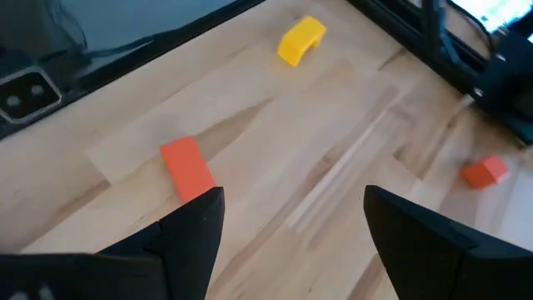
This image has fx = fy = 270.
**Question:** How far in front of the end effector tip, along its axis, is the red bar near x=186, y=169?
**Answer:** I'd say 12 centimetres.

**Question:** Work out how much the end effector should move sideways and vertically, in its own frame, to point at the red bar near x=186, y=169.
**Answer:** The gripper should go 8 centimetres to the left and 4 centimetres down.

